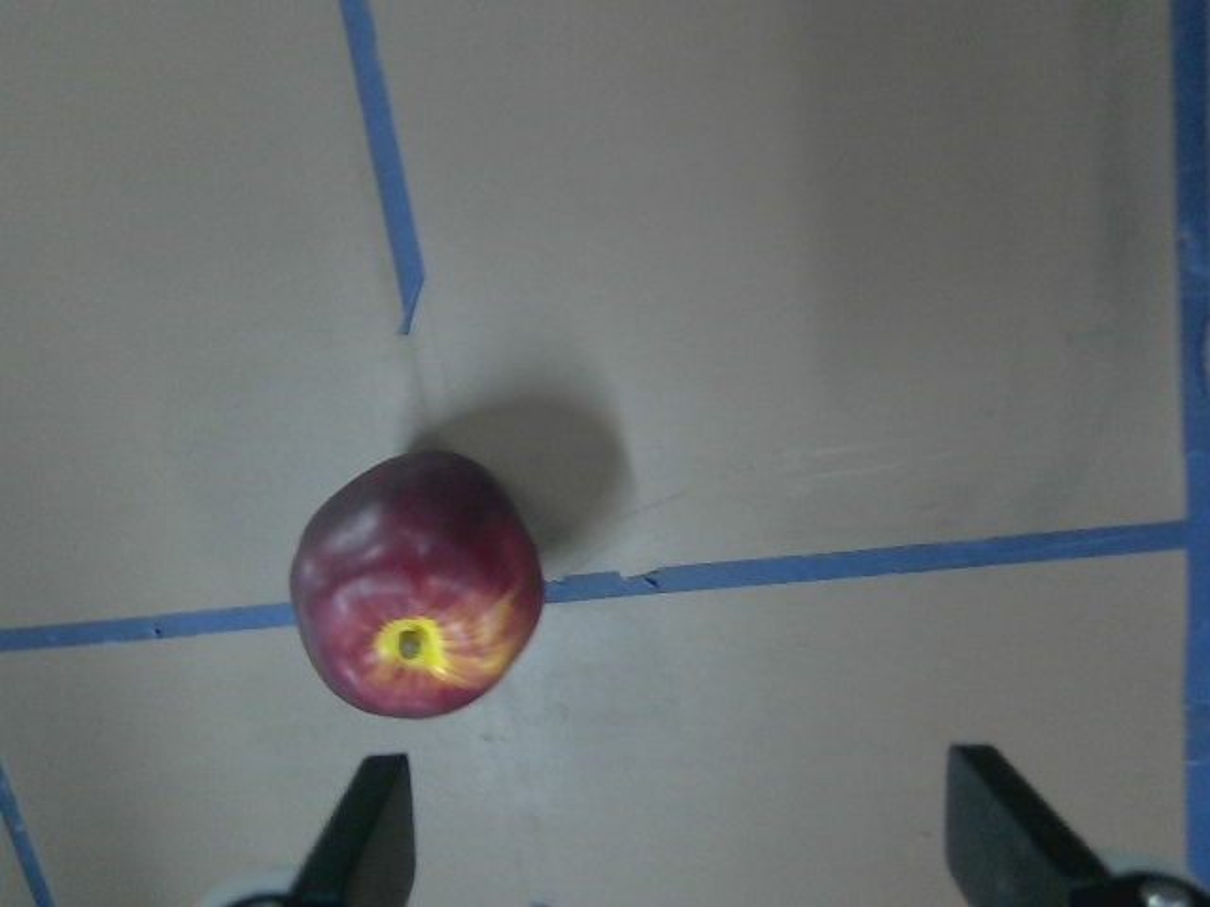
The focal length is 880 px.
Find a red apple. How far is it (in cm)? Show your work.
Position in the image: (413, 575)
Opposite edges: (355, 479), (474, 698)
Size in pixels = sqrt((474 - 355)^2 + (698 - 479)^2) = 249 px
True size ≈ 7.8 cm
Depth = focal length * true size / size in pixels = 880 * 7.8 / 249 = 27.6 cm
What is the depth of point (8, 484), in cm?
34.3
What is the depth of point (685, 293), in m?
0.283
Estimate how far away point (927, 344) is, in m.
0.276
